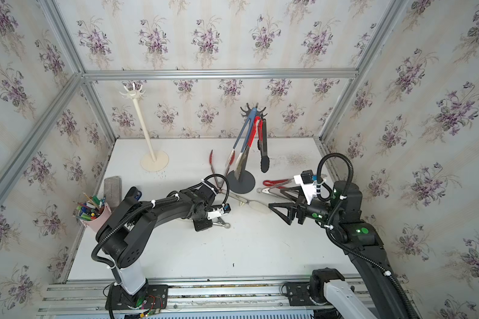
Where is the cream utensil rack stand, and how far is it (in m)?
(153, 161), 1.120 m
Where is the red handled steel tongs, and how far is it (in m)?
(243, 157), 0.842 m
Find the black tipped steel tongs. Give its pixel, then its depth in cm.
(262, 144), 80.4 cm
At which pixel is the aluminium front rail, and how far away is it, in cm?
(262, 295), 76.3 cm
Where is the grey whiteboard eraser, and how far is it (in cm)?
(112, 189), 98.3 cm
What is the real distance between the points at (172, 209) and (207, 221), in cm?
28.0
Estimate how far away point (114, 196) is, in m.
0.968
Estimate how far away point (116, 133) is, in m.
1.237
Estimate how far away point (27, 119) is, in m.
0.699
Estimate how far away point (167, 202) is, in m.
0.578
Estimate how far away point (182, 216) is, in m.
0.626
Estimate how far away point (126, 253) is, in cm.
45.6
